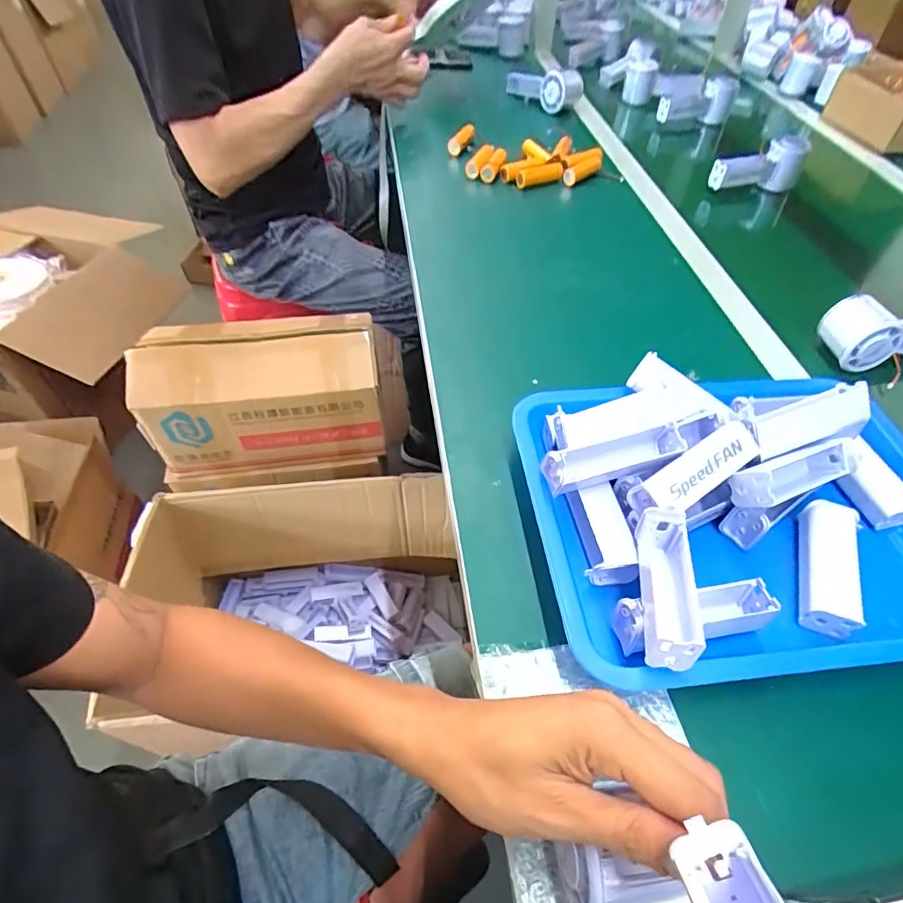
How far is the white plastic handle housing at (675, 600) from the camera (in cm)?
31.6
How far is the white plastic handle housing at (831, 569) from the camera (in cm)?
37.2
